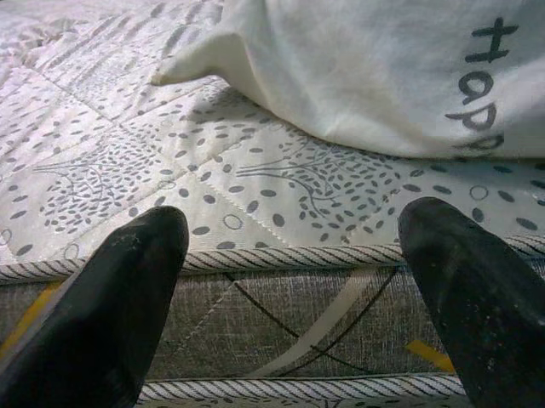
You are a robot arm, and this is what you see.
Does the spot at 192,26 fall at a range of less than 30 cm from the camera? Nope
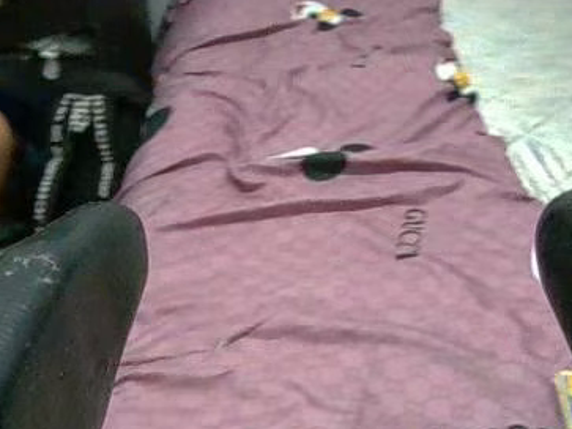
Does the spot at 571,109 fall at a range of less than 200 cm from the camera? Yep
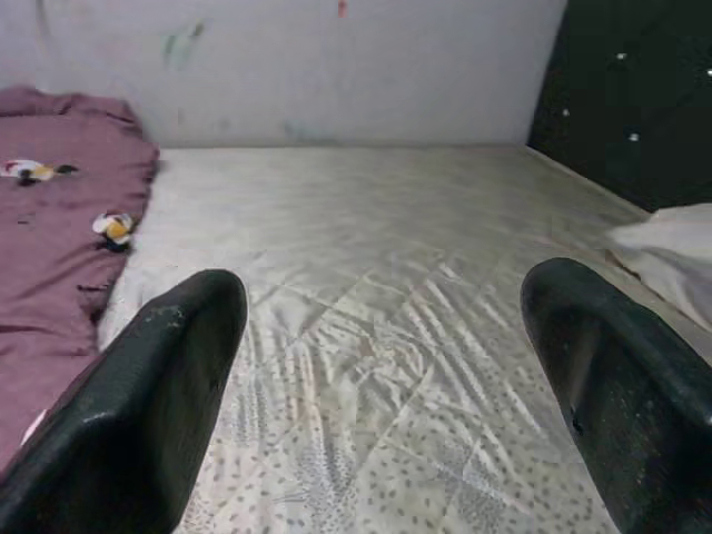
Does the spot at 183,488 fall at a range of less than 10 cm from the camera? Yep
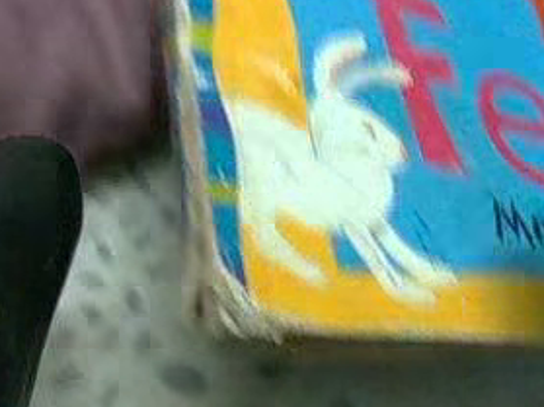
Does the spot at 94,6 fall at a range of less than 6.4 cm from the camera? Nope
